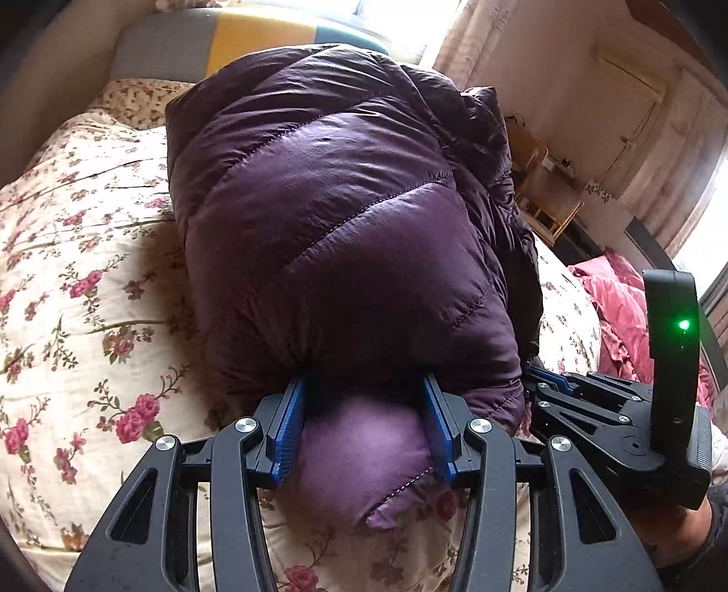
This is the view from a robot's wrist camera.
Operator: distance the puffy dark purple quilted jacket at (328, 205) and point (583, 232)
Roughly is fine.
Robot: 277 cm.
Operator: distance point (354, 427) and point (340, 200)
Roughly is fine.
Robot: 8 cm.
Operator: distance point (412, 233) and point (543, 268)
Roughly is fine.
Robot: 44 cm.
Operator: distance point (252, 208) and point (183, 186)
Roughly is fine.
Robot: 5 cm.
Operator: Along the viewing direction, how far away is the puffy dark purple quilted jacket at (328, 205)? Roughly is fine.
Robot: 9 cm.
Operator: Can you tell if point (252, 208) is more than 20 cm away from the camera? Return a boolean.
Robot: False
